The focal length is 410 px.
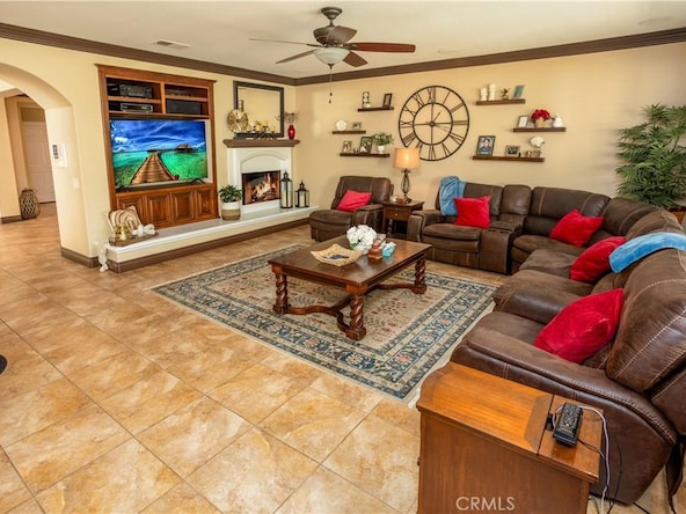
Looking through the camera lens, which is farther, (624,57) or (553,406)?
(624,57)

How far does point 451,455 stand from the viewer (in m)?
1.46

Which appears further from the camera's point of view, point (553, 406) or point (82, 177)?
point (82, 177)

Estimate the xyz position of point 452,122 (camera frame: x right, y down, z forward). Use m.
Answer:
(1.60, -1.97, 6.02)

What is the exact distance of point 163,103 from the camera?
5.64 meters

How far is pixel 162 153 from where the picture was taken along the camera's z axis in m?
5.94

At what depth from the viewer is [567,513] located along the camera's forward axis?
50.5 inches

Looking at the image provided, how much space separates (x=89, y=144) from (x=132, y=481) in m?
4.38

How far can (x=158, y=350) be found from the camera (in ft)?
10.6

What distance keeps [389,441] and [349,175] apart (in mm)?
5605

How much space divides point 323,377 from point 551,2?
3.58 metres

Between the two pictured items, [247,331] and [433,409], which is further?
[247,331]

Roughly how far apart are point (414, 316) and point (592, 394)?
222cm

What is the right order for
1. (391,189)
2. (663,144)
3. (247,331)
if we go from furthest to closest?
(391,189), (663,144), (247,331)

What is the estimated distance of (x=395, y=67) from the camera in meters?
6.23

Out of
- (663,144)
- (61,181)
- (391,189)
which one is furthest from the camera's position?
(391,189)

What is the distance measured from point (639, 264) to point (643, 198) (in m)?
2.71

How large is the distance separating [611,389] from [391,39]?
4.28 metres

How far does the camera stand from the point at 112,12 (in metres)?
3.74

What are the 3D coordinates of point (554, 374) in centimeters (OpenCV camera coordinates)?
(88, 49, 171)

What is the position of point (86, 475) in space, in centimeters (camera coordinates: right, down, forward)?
(-127, 108, 204)

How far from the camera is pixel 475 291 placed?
14.7 ft

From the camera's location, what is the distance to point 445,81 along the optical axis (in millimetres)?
5957
